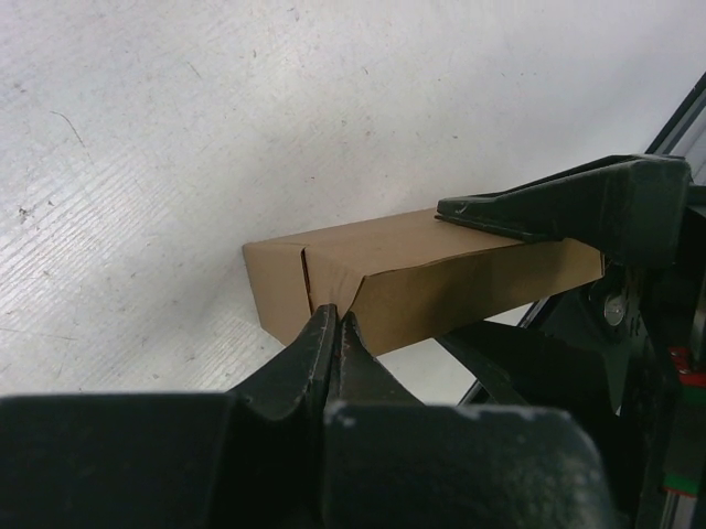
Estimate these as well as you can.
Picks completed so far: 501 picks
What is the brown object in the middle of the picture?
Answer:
A cardboard box
How far away does the box @ (441, 276) sit from the point where this was shot?
Answer:
Approximately 17.3 cm.
What distance is pixel (57, 258) from the camera at?
Answer:
It's 20.5 cm away.
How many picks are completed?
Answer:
501 picks
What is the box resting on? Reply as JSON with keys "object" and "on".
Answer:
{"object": "box", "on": "white surface"}
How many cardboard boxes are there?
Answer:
One
